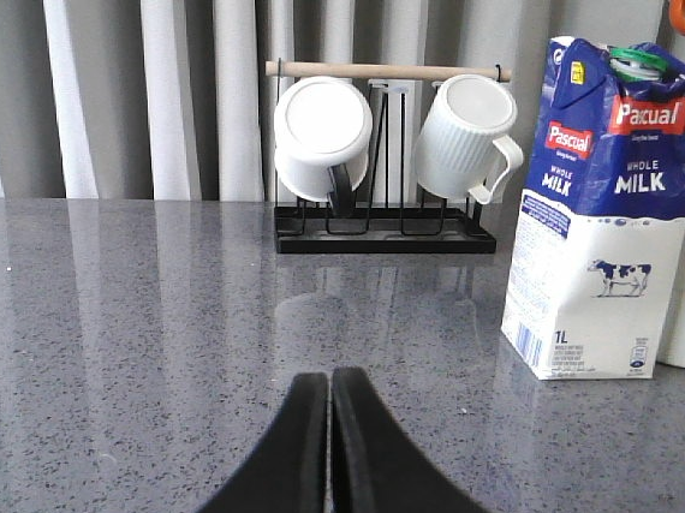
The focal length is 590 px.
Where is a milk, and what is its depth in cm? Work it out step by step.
Pixel: (600, 227)
Opposite edges: (577, 378), (630, 46)
Span in the image = sqrt((630 - 577)^2 + (378 - 46)^2) = 336 px
Physical span ≈ 19.4 cm
Distance = focal length * physical span / span in the image = 590 * 19.4 / 336 = 34.1 cm
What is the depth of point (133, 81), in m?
0.73
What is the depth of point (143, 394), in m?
0.34
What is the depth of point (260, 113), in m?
0.73
